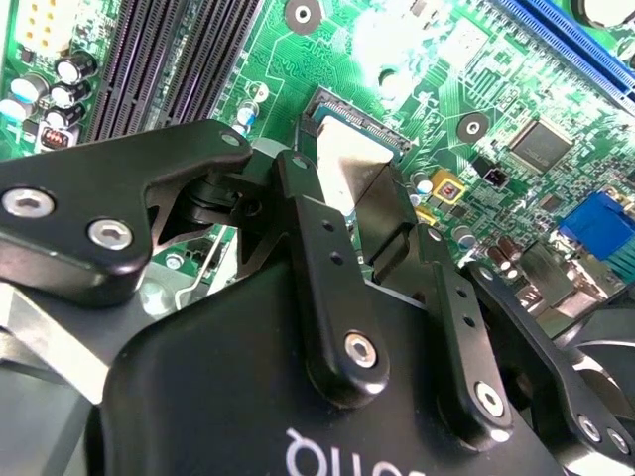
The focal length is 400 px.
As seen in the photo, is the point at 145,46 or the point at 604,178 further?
the point at 604,178

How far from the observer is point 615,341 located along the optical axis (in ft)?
0.440

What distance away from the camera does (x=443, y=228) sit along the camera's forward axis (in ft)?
0.584

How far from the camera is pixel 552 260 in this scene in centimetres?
17.4

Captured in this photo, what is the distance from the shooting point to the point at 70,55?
130mm

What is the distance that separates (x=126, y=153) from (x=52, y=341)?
0.041 m

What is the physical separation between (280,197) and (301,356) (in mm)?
47

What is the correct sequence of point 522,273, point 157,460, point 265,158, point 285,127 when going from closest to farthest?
point 157,460 → point 265,158 → point 285,127 → point 522,273

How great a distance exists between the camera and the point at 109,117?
0.137m

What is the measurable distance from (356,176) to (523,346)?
8.5 cm

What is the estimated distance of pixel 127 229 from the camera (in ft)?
0.227

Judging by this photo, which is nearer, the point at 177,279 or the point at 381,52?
the point at 381,52

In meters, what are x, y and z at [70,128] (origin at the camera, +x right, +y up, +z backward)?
(-0.087, 0.039, -0.139)

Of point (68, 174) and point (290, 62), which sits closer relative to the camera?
point (68, 174)

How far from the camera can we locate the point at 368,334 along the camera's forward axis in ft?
0.234

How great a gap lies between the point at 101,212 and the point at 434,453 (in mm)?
71

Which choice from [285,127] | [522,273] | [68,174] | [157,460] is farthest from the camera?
[522,273]

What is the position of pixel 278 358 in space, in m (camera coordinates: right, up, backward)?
(-0.006, -0.021, -0.066)

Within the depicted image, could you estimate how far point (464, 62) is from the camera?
0.446ft

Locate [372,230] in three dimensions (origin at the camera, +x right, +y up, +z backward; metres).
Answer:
(0.021, 0.002, -0.144)

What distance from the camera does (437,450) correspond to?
0.219ft

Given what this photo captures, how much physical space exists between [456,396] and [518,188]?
0.123 metres

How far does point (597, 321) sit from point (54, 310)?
16.1 centimetres
